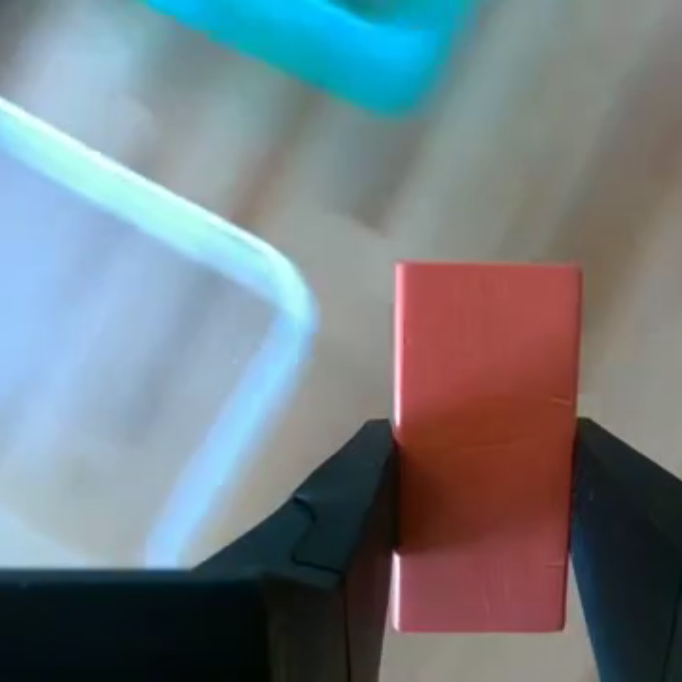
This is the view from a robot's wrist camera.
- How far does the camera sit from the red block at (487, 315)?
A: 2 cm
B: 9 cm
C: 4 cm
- B
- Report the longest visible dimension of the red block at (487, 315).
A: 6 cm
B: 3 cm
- A
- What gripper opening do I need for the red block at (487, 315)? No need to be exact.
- 3 cm
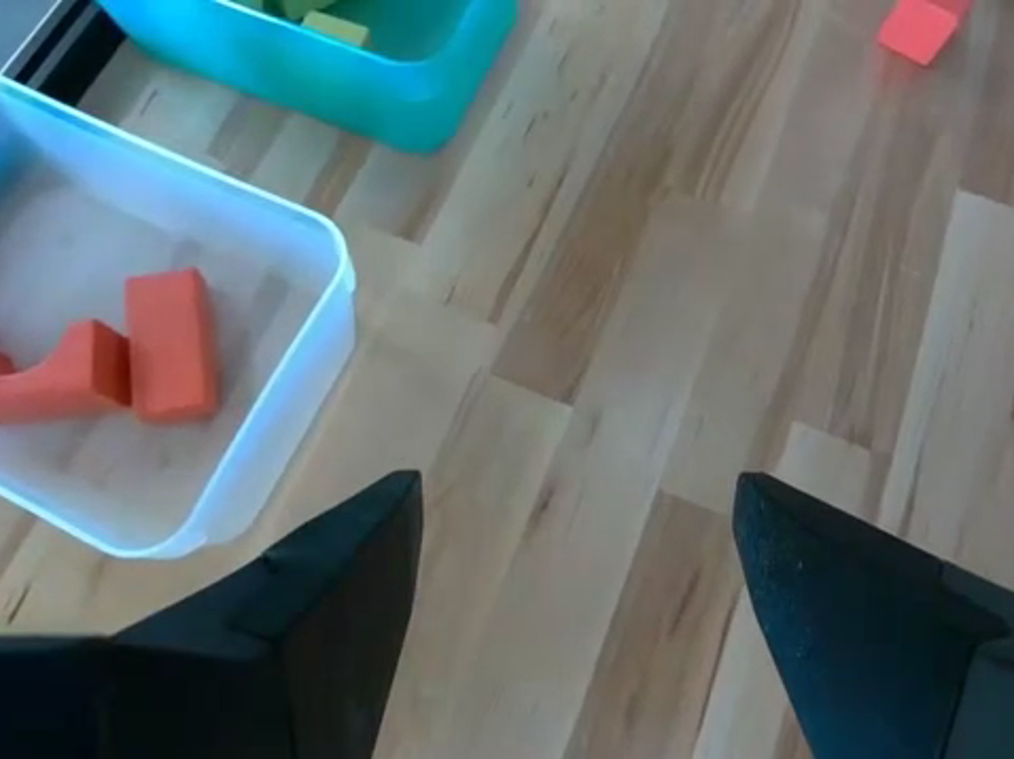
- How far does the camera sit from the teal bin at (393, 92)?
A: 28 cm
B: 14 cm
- A
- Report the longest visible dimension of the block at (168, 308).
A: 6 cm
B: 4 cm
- A
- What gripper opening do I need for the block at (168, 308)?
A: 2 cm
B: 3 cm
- B
